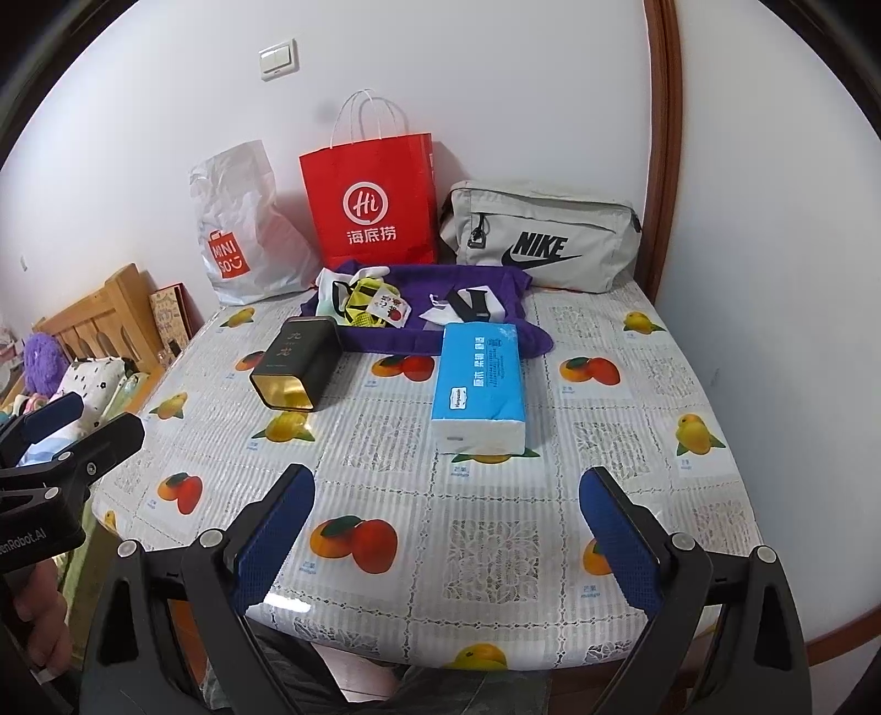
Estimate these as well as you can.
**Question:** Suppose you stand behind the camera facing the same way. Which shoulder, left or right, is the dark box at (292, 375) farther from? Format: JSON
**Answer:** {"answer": "right"}

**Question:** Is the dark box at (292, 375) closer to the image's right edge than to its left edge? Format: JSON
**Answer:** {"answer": "no"}

